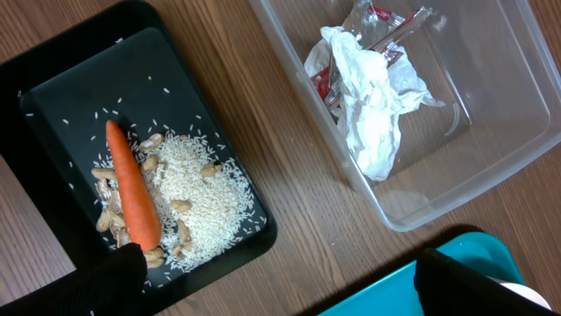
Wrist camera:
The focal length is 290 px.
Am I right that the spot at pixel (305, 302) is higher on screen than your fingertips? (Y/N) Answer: N.
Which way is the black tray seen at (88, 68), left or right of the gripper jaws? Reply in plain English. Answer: The black tray seen at (88, 68)? left.
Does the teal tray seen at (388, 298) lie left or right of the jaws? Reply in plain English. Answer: Right, that's it.
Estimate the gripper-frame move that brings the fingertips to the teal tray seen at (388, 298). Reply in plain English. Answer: You'd move 127 mm right, 219 mm down and 155 mm forward.
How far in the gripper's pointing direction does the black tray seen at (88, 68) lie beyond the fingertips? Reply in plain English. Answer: Roughly 232 mm ahead of the tips.
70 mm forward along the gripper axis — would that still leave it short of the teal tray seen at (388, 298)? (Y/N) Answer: Y.
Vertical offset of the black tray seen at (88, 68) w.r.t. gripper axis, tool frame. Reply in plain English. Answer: Should be 27 mm up.
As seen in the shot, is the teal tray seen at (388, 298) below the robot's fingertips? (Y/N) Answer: Y.
